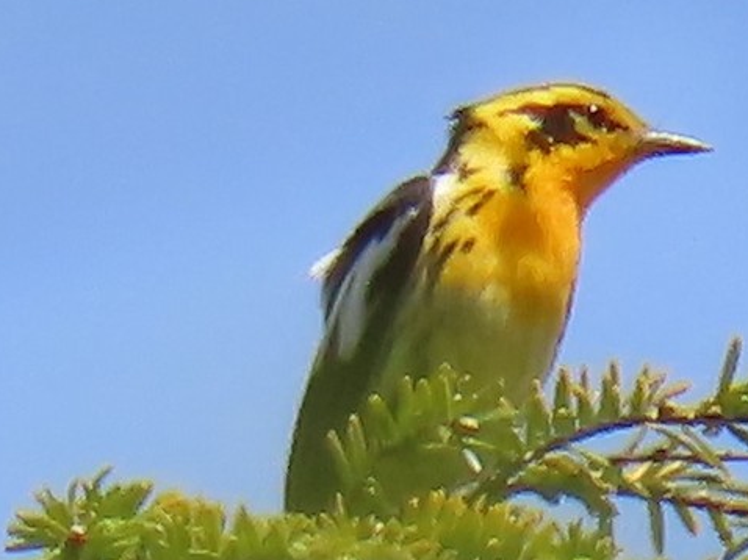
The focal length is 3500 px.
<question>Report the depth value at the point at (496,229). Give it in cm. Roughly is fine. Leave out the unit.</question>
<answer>46</answer>
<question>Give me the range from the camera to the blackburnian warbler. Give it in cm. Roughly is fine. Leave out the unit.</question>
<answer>46</answer>
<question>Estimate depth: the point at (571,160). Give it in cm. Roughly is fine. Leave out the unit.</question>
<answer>48</answer>
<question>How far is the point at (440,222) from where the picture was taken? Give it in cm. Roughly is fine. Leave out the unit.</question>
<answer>47</answer>
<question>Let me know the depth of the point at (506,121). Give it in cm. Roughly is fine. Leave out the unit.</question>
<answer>49</answer>
